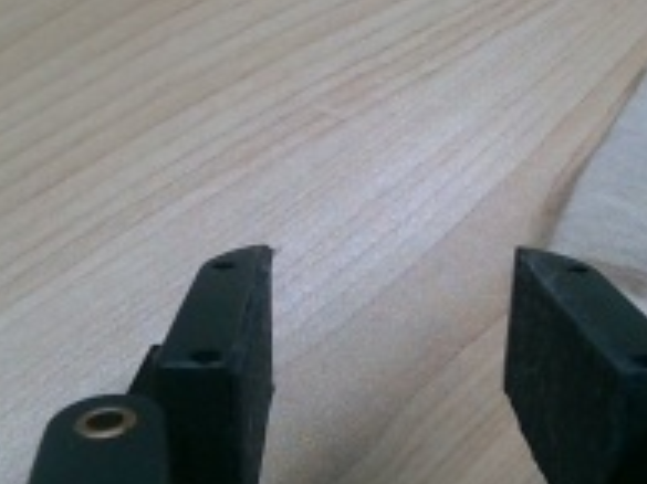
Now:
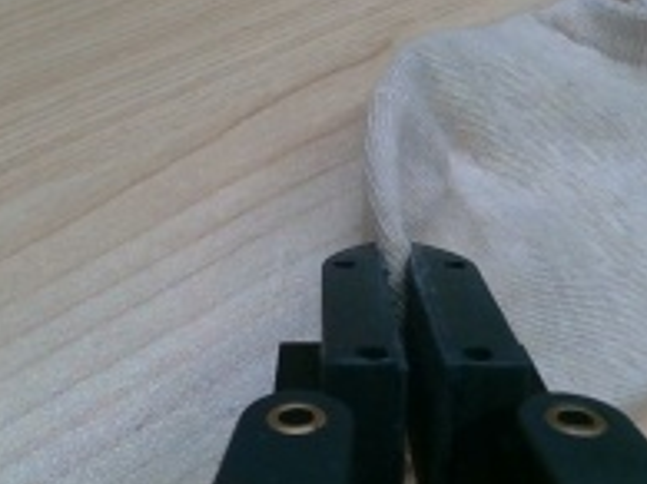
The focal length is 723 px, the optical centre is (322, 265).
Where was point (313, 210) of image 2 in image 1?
[191, 28]
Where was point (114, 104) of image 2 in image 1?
out of view
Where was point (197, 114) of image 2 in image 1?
out of view
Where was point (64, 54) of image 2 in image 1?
out of view
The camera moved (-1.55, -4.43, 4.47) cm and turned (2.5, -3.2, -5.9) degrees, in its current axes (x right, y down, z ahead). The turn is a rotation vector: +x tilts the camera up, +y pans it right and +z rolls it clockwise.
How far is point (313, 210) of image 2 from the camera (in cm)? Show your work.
In image 1: (191, 28)
Lens distortion: small
With the camera's turn undone = (191, 28) rotated by (-2.5, 3.2, 5.9) degrees = (257, 54)
Disparity in y = 54 - 210 = -156 px
Pixels from centre = 54 - 265 = -211 px
Depth = (focal length * move down - pixels from centre * move ahead) / disparity = (723 * (-4.43) - (-211) * 4.47) / (-156) = (-3202.89 - (-943.17)) / (-156) = -2259.72 / (-156) = 14.5 cm
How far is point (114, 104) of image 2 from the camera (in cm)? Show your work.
In image 1: out of view, so can't triangulate
Depth ≈ 15.7 cm
